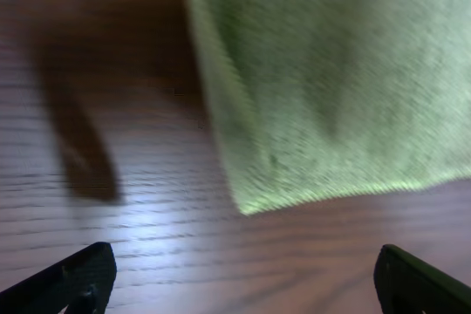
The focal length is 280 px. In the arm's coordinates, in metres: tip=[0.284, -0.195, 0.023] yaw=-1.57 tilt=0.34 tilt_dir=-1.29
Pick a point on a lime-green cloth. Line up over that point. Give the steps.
Lime-green cloth: at (363, 87)
Where the gripper would land: (214, 207)
Offset right in the picture ≈ 0.068 m
Offset up in the picture ≈ 0.051 m
Picture right, in the arm's axes = (cos(yaw), sin(yaw)) = (cos(-1.57), sin(-1.57)) = (0.001, -1.000)
Picture up, in the arm's axes = (-sin(yaw), cos(yaw)) = (1.000, 0.001)
Move = offset right * picture right + offset up * picture up = 0.068 * (0.001, -1.000) + 0.051 * (1.000, 0.001) = (0.051, -0.068) m
Goal = tip + move = (0.284, -0.195) + (0.051, -0.068) = (0.335, -0.263) m
Distance to move = sqrt(0.051^2 + (-0.068)^2) = 0.085 m
Already lined up (within 0.02 m)? 0.085 >= 0.02, so no
